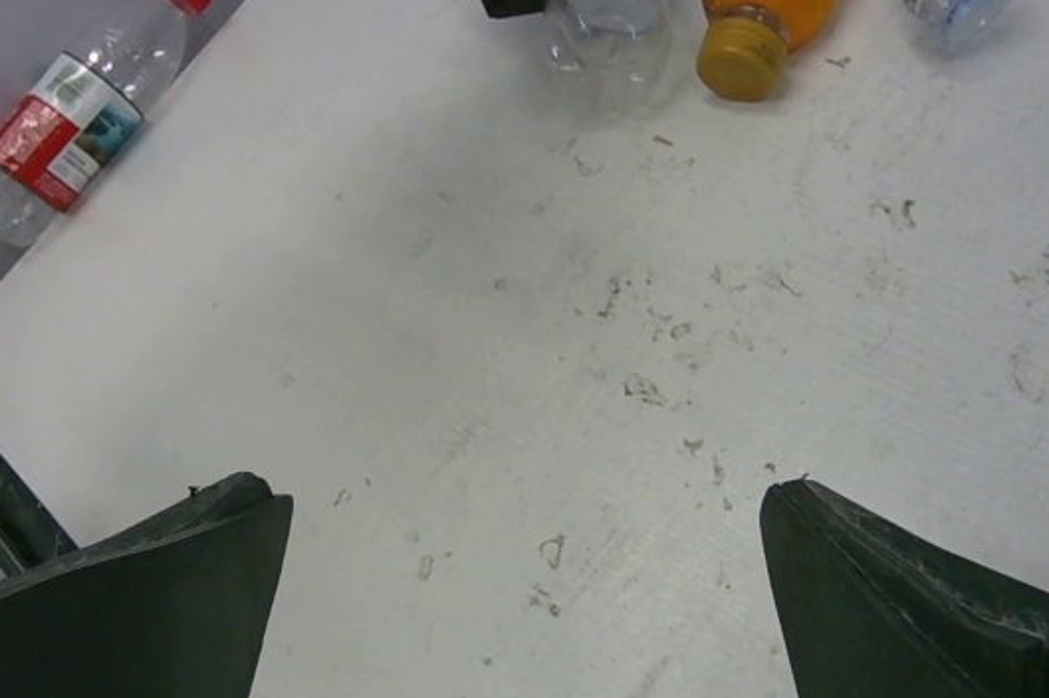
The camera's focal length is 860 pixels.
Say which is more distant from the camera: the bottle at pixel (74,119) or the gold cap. Out of the bottle at pixel (74,119) and the gold cap, the one further from the camera is the bottle.
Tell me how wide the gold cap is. The physical width of the gold cap comes out to 4.0 centimetres.
